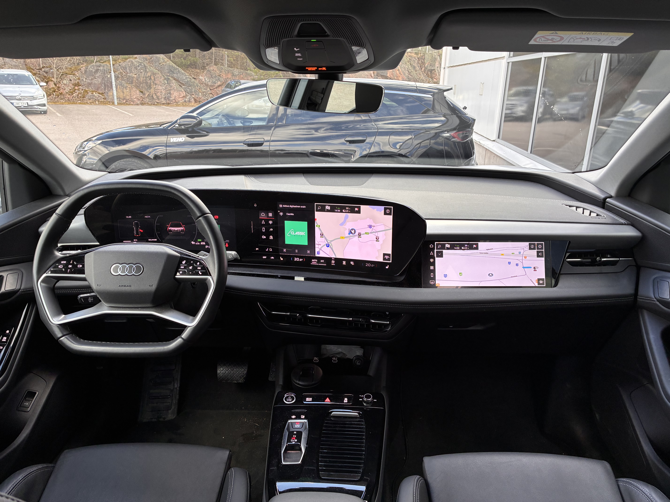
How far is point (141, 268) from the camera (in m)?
0.932
